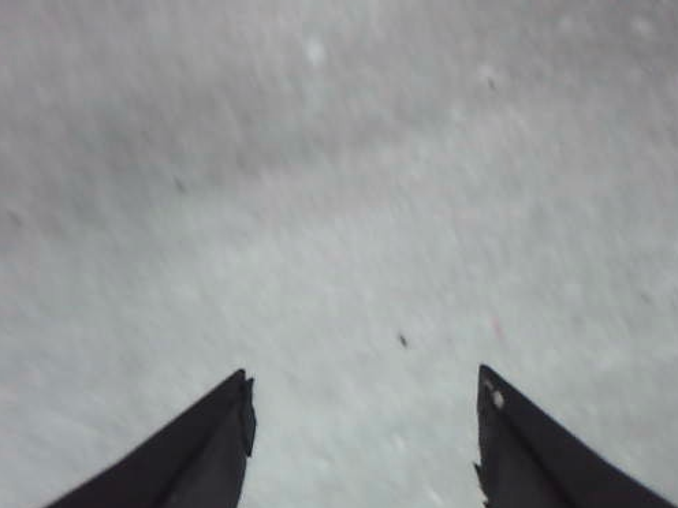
[request] Where along the depth axis is point [382, 354], counting from the camera (cm)? Format: JSON
[reply] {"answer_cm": 28.8}
[request] Could you estimate how far point [69, 109] is from the camera (cm)? Format: JSON
[reply] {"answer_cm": 28.3}
[request] What depth would a depth sensor at the camera report for point [157, 220] (cm)? Format: JSON
[reply] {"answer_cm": 28.5}
[request] Estimate the distance between the camera and point [278, 124]. Use cm. Format: JSON
[reply] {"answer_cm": 28.3}
